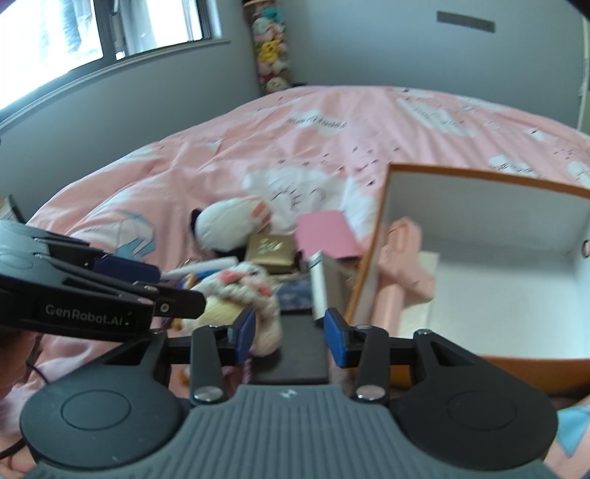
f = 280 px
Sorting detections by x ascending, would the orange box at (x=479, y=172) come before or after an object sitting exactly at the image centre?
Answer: After
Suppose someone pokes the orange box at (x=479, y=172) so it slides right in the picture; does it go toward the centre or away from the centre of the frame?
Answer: Away from the centre
